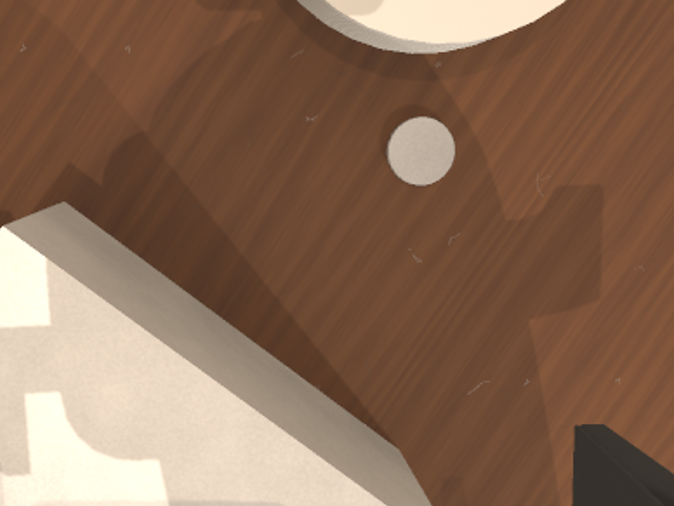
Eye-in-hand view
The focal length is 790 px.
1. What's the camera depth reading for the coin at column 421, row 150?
roughly 233 millimeters
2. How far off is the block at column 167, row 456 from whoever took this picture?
roughly 169 millimeters
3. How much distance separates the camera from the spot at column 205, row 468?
roughly 170 millimeters
